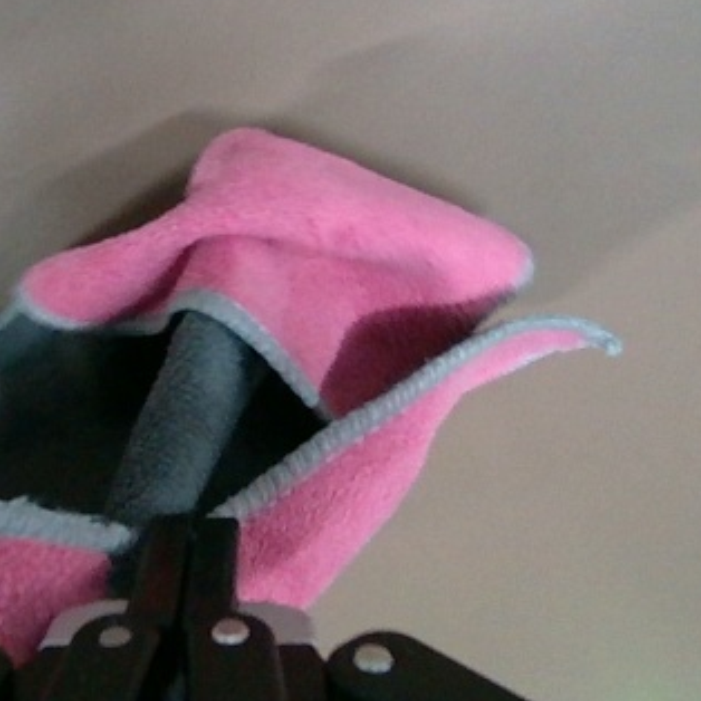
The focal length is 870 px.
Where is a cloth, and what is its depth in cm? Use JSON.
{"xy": [255, 358], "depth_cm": 20.4}
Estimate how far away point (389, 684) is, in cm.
10.3
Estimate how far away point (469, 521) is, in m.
0.332
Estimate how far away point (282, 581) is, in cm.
17.2
